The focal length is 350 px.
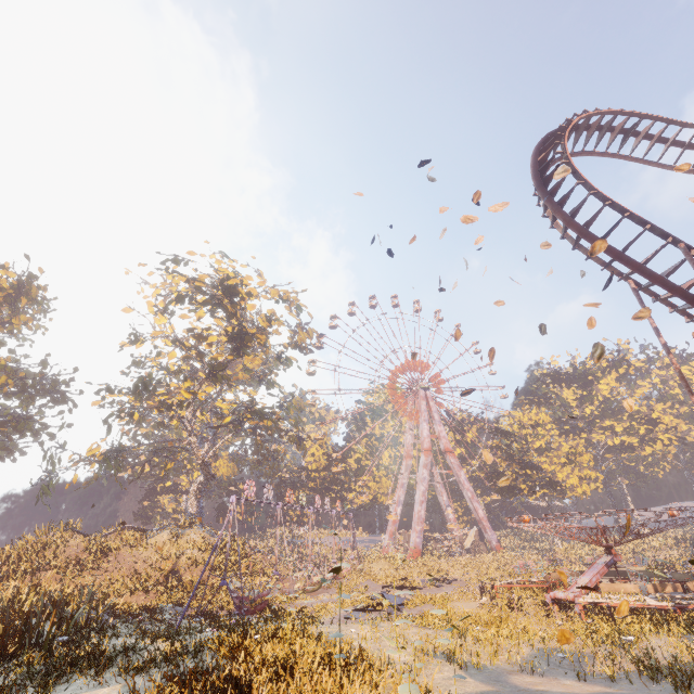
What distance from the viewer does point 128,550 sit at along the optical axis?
91.4 ft

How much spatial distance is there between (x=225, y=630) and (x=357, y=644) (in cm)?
449

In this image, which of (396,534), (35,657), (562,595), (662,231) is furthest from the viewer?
(396,534)

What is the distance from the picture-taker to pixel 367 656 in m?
8.47

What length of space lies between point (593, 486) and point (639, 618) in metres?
43.6

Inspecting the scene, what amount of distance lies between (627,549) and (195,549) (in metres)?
47.3

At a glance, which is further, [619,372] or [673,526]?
[619,372]

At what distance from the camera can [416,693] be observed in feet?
11.9

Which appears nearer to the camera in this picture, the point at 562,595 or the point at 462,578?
the point at 562,595

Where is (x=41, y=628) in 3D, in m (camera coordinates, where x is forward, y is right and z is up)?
(11.13, -9.79, -9.03)

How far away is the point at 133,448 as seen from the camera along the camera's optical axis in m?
31.4

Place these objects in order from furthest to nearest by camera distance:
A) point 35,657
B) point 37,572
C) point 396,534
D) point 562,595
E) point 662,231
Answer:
point 396,534 > point 37,572 > point 562,595 > point 662,231 > point 35,657

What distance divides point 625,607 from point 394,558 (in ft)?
141

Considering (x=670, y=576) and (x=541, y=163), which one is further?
(x=670, y=576)

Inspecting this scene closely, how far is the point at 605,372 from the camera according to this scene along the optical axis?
6075 cm

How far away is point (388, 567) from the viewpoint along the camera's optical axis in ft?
135

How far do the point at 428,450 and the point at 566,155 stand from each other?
48151 mm

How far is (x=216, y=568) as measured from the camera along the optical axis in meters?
27.2

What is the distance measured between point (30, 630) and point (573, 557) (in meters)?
50.6

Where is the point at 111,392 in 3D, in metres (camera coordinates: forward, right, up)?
(25.59, -17.40, -3.32)

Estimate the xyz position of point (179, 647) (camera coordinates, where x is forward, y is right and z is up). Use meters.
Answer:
(10.06, -4.86, -8.73)

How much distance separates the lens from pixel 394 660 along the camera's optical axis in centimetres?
805

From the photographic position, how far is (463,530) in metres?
55.0
